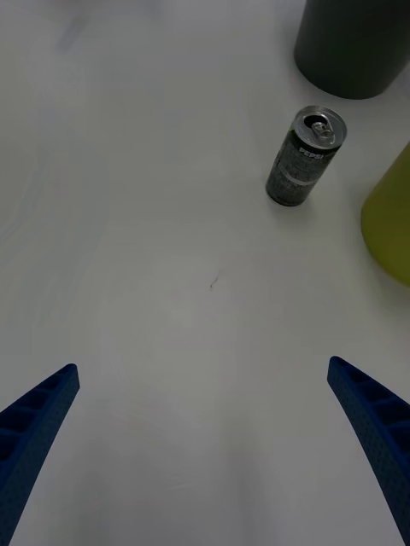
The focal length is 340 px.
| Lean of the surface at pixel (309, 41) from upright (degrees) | 8 |
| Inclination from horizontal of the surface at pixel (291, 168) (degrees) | 86 |
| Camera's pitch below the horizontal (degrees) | 67 |
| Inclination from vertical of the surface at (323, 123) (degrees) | 80 |
